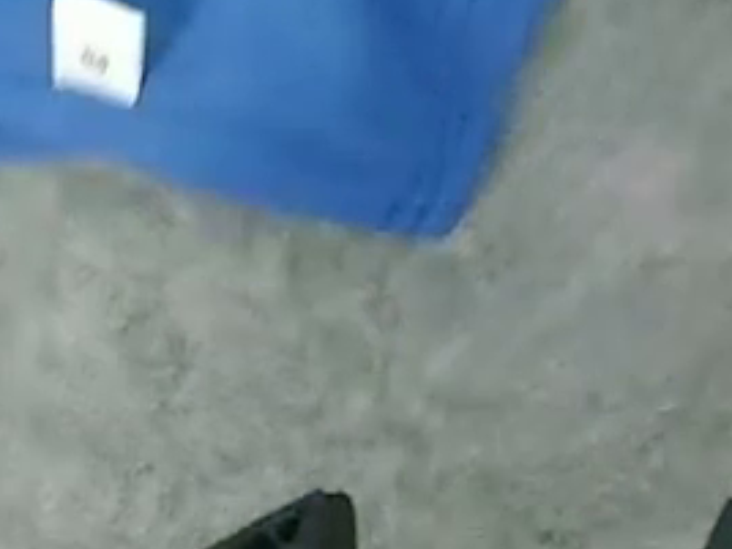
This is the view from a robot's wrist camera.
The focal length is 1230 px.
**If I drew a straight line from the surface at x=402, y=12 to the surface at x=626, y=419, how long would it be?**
Approx. 0.095 meters

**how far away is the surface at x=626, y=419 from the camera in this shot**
Approx. 0.253 meters

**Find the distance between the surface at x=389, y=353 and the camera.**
Approx. 0.248 meters

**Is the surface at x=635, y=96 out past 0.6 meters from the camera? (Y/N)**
N

